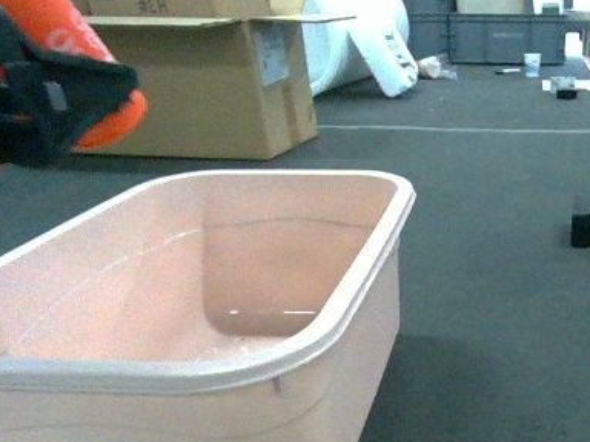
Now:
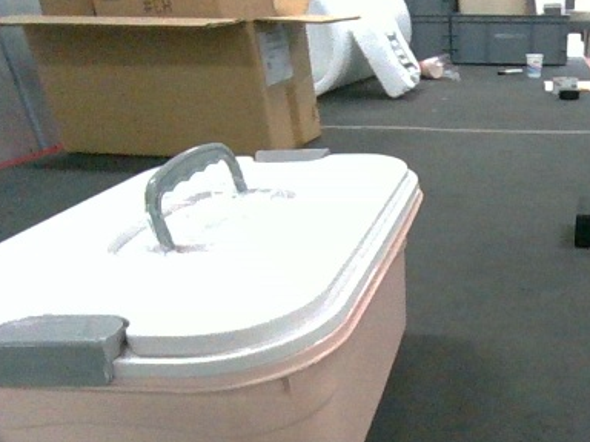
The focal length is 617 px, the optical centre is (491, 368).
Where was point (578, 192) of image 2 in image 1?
[575, 192]
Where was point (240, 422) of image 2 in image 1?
[229, 425]
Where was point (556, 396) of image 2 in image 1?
[552, 397]
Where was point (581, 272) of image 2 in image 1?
[577, 272]
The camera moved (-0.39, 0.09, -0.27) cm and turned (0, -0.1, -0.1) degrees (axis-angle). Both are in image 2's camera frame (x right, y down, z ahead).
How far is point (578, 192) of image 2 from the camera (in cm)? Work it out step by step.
Same point in image 1: (575, 192)
Lens distortion: small
With the camera's turn undone = (575, 192) rotated by (0, 0.1, 0.1) degrees = (576, 192)
Parallax in x = 576 - 578 = -2 px, too small to triangulate
Depth by eye ~ 104.4 cm
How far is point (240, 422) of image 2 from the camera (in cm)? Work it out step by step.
Same point in image 1: (229, 425)
Lens distortion: small
With the camera's turn undone = (229, 425) rotated by (0, 0.1, 0.1) degrees = (230, 425)
Parallax in x = 230 - 240 = -10 px
Pixels from centre = 230 - 491 = -261 px
Depth = (focal length * move right - pixels from centre * move ahead) / parallax = (617 * (-0.39) - (-261) * (-0.27)) / (-10) = (-240.63 - 70.47) / (-10) = -311.1 / (-10) = 31.1 cm
